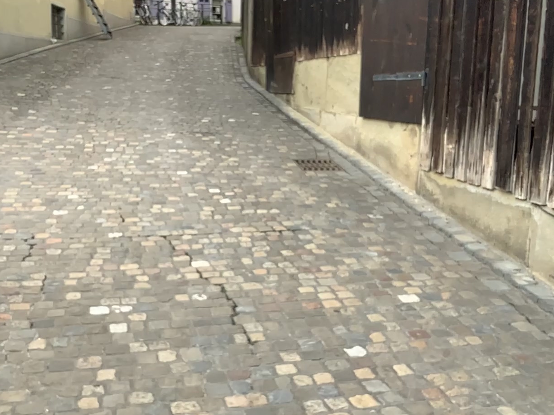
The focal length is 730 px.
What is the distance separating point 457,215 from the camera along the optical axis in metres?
5.04

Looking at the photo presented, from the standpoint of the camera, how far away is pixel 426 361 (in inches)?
123

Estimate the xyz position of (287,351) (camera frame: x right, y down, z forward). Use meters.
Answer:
(0.04, 0.63, 3.17)

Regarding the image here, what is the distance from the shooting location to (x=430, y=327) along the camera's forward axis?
3.46m

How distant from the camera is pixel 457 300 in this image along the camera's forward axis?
149 inches

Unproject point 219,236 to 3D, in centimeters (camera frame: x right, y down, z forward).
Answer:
(-37, 18, 463)

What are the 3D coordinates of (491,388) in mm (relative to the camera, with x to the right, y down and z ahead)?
(851, 723, 2925)

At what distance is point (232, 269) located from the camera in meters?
4.08

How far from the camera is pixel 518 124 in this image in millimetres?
4219

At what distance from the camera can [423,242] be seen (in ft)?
15.4

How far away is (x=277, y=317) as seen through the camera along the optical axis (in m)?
3.50

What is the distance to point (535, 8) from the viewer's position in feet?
13.3

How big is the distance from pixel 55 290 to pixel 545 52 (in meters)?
2.85
